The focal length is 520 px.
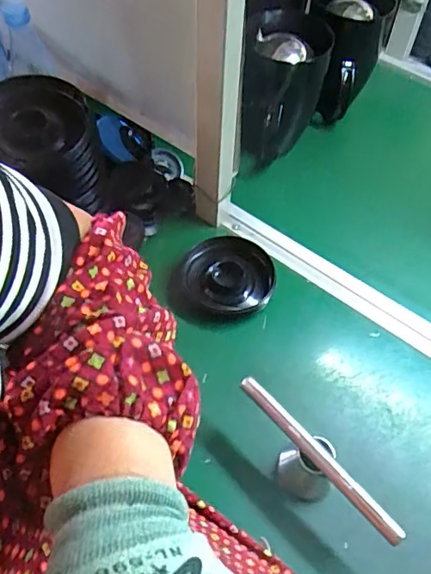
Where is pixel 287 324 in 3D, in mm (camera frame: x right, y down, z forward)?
(91, 47, 649)

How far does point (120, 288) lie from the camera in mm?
334

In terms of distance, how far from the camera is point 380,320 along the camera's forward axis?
667 millimetres

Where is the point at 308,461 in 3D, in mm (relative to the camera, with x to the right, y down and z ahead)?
(90, 170, 503)

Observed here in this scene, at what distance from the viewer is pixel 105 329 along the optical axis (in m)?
0.300

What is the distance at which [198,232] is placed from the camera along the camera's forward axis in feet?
2.410

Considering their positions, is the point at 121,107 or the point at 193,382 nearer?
the point at 193,382

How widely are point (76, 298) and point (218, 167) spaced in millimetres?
385

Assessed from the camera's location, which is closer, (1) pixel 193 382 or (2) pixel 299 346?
(1) pixel 193 382

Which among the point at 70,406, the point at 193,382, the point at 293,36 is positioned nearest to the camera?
the point at 70,406

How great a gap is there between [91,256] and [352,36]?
2.051 feet

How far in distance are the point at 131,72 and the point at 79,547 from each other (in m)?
0.649

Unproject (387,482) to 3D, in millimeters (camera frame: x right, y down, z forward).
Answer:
(184, 209, 554)

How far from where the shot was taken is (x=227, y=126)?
613mm

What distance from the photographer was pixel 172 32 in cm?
59.5

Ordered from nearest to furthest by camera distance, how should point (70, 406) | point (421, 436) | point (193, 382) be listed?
point (70, 406), point (193, 382), point (421, 436)

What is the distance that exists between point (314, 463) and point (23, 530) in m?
0.293

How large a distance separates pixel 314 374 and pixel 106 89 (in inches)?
20.30

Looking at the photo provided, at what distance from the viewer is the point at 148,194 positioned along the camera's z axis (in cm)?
75.7

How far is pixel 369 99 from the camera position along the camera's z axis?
926 millimetres

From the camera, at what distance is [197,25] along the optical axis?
0.539 m

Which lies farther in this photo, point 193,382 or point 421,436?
point 421,436

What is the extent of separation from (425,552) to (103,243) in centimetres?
44.2
